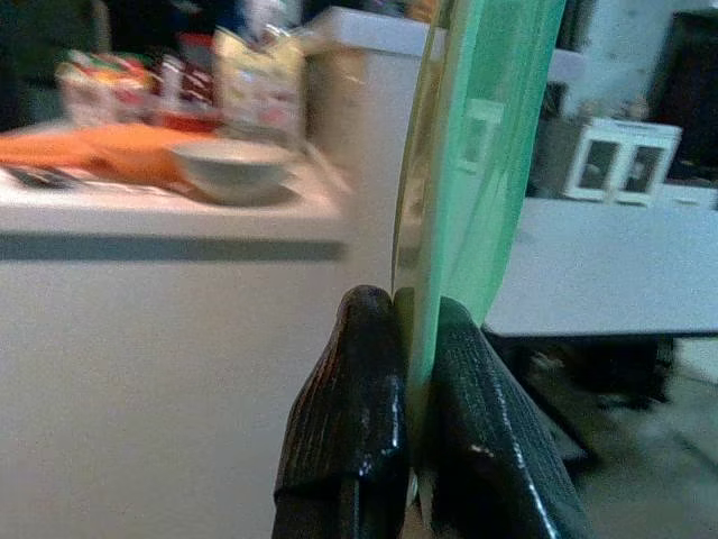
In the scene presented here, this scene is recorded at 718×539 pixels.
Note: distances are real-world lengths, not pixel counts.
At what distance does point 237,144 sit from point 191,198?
0.399ft

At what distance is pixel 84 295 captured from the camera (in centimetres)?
57.6

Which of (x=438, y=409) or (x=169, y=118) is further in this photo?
(x=169, y=118)

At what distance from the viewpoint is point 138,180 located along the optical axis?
644 mm

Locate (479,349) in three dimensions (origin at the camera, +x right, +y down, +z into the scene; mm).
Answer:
(17, 12, 68)

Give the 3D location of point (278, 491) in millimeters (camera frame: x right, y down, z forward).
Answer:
(-11, 30, 61)

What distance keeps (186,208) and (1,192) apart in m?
0.20

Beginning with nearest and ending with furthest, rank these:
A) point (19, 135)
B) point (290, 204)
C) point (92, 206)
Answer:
point (92, 206) < point (290, 204) < point (19, 135)

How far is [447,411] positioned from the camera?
62mm

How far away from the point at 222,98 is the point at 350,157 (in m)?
0.38

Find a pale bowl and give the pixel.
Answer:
(230, 168)

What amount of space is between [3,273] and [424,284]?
2.120 feet

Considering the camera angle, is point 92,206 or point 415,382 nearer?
point 415,382

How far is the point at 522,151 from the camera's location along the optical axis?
0.597ft

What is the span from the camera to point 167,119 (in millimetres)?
808

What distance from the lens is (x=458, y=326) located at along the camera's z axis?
2.82 inches

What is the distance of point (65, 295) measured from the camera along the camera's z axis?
22.47 inches

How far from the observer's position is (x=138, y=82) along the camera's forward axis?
2.884 feet
